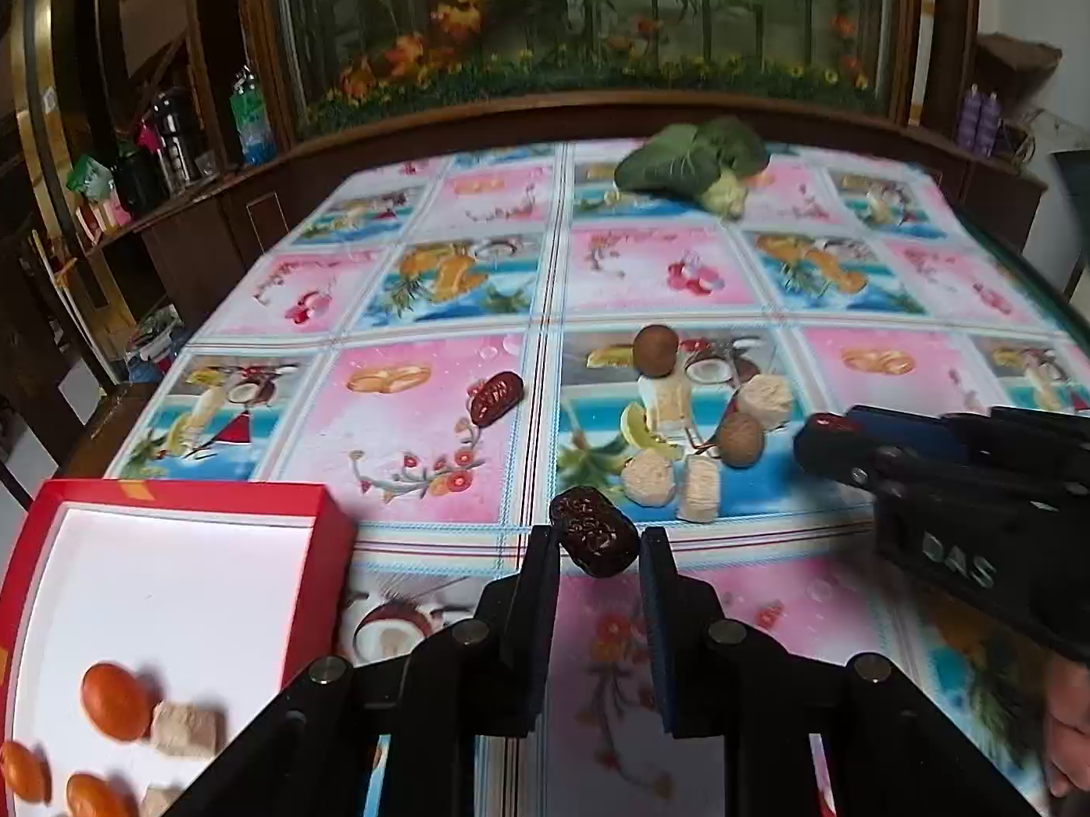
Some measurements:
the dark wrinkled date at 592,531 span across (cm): 1.8
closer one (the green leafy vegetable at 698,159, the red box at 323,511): red box
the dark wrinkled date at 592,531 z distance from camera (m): 0.120
